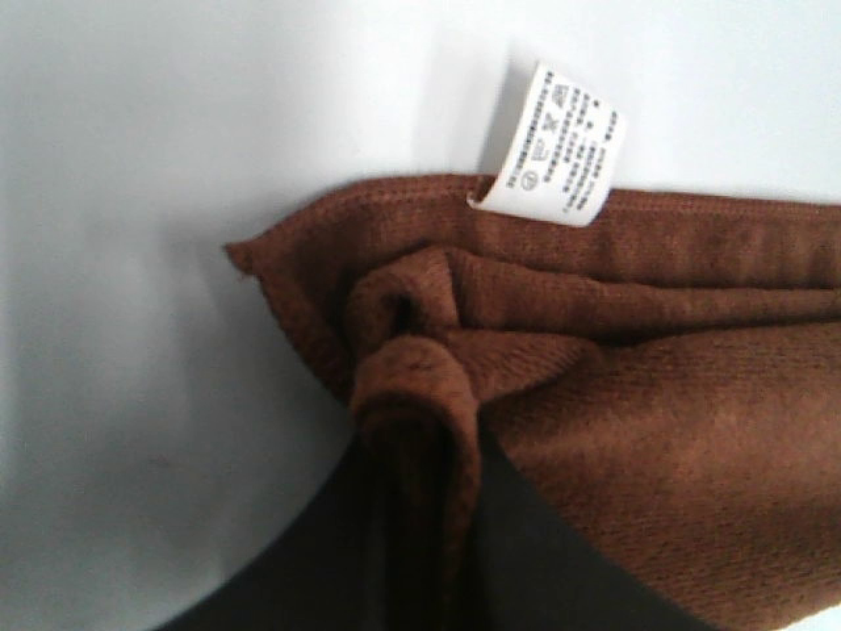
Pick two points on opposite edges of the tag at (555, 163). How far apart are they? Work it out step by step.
Physical size ≈ 2.7 cm
Edges: (527, 218), (592, 93)
Size in pixels = √((592 − 527)² + (218 − 93)²) = 141 px
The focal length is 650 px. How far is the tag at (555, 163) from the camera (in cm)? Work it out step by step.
Distance from the camera = focal length × physical size / size in pixels = 650 × 2.7 / 141 = 12.4 cm
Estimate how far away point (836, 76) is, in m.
0.185
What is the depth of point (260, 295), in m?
0.117
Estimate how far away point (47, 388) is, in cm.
10.3
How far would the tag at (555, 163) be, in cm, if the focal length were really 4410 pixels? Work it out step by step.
Distance from the camera = focal length × physical size / size in pixels = 4410 × 2.7 / 141 = 84.4 cm
